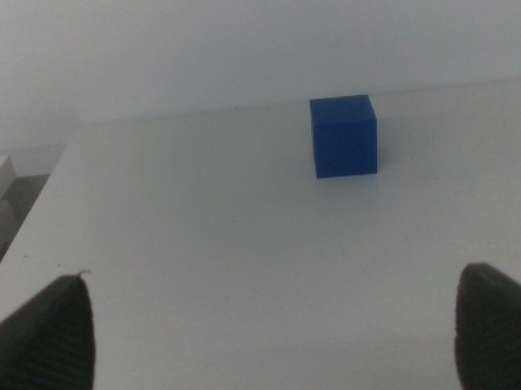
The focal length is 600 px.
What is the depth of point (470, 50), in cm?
62.5
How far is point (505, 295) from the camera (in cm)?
9.9
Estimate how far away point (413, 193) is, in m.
0.480
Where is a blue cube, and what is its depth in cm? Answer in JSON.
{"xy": [343, 121], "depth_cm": 48.1}
